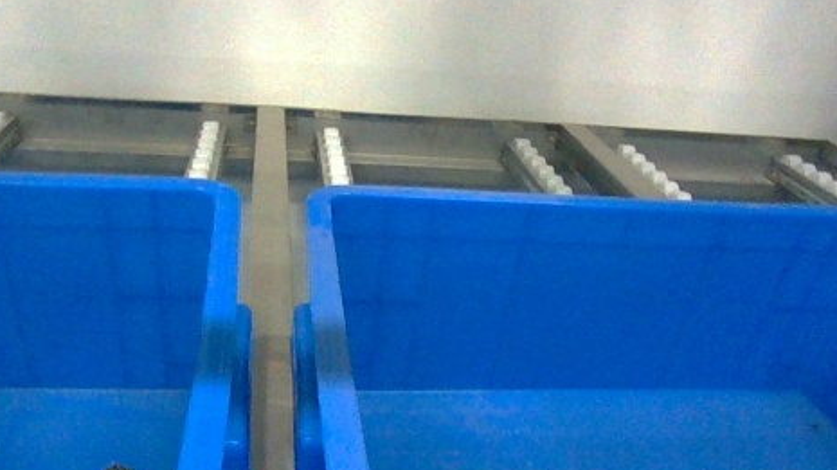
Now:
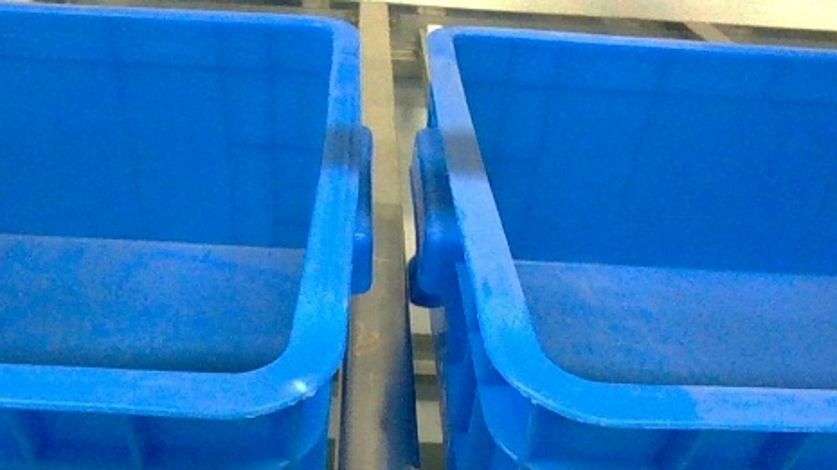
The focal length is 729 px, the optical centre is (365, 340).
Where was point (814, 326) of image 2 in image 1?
[680, 444]
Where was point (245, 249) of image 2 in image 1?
[137, 392]
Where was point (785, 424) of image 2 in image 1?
out of view
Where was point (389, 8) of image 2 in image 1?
[286, 112]
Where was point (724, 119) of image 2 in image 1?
[586, 262]
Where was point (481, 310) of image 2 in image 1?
out of view
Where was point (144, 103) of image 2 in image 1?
[28, 262]
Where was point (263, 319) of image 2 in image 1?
out of view
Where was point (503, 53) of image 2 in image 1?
[379, 210]
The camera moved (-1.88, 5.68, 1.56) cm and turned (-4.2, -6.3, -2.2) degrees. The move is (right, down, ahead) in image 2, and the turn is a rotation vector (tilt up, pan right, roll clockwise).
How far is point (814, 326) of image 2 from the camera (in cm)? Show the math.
Match in image 1: (680, 444)
Lens distortion: small
With the camera's turn undone = (680, 444) rotated by (4.2, 6.3, 2.2) degrees = (774, 408)
Shift in y = 408 − 326 = 82 px
Pixels from centre = 408 − 340 = 68 px
Depth = (focal length × move down − pixels from centre × move ahead) ÷ shift = (729 × 5.68 − 68 × 1.56) ÷ 82 = (4140.72 − 106.08) ÷ 82 = 4034.64 ÷ 82 = 49.2 cm
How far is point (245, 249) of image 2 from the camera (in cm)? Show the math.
Match in image 1: (137, 392)
Lens distortion: small
With the camera's turn undone = (137, 392) rotated by (4.2, 6.3, 2.2) degrees = (222, 331)
Shift in y = 331 − 249 = 82 px
Pixels from centre = 331 − 340 = -9 px
Depth = (focal length × move down − pixels from centre × move ahead) ÷ shift = (729 × 5.68 − (-9) × 1.56) ÷ 82 = (4140.72 − (-14.04)) ÷ 82 = 4154.76 ÷ 82 = 50.7 cm
